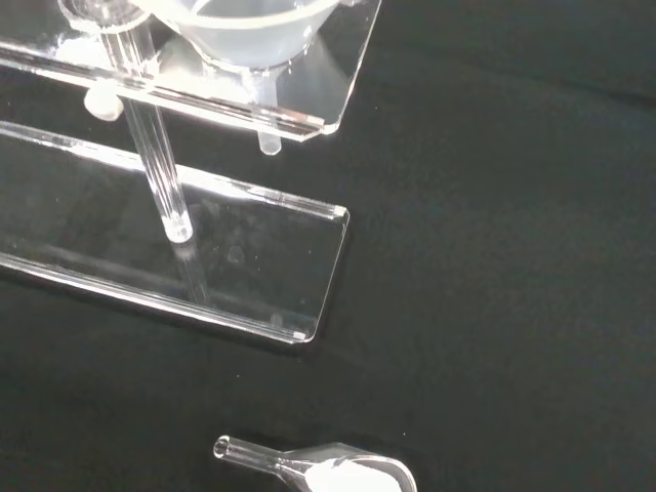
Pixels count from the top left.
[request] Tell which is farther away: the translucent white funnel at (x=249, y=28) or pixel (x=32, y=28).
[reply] pixel (x=32, y=28)
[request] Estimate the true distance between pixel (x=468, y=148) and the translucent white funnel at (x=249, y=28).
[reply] 28.9 centimeters
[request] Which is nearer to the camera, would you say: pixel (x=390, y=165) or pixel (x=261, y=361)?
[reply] pixel (x=261, y=361)
